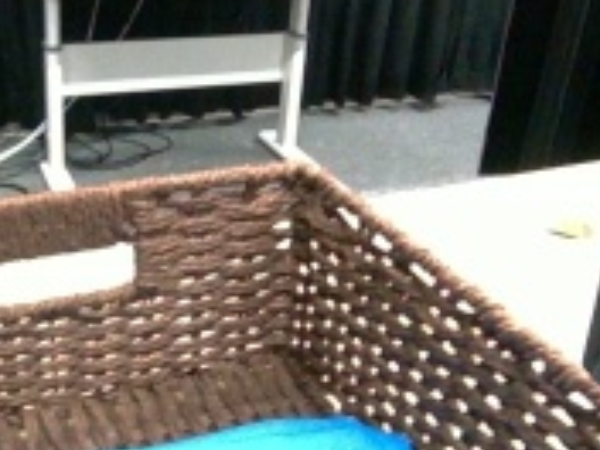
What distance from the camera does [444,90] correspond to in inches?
120.10

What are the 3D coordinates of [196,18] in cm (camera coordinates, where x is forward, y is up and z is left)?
(230.9, 65.8, 33.3)

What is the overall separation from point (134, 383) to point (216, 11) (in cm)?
210.8

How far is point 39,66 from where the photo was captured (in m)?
2.22

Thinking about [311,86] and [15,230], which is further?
[311,86]

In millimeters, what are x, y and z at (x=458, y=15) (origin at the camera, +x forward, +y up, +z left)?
(2897, 796, -583)

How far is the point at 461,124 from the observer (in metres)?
2.86

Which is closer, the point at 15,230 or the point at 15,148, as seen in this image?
the point at 15,230

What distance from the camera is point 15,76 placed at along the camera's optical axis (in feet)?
7.28

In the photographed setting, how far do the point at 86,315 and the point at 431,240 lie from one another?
30.8 centimetres

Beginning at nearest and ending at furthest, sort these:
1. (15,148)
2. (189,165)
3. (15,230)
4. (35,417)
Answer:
(15,230) → (35,417) → (15,148) → (189,165)

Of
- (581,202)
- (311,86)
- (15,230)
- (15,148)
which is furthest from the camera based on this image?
(311,86)

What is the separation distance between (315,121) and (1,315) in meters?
2.46

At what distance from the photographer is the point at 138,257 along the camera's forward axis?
0.34 meters

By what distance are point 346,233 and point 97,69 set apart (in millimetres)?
1846

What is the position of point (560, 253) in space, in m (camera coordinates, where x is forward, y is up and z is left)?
(0.576, -0.019, -0.183)

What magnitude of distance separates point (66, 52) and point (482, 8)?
1.67 m

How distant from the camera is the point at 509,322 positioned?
27.1cm

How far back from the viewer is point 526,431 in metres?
0.27

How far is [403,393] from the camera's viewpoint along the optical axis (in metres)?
0.33

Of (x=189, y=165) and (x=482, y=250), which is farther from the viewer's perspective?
(x=189, y=165)

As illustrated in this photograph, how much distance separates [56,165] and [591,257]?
171.7 cm

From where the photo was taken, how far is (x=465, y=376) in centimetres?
29.3
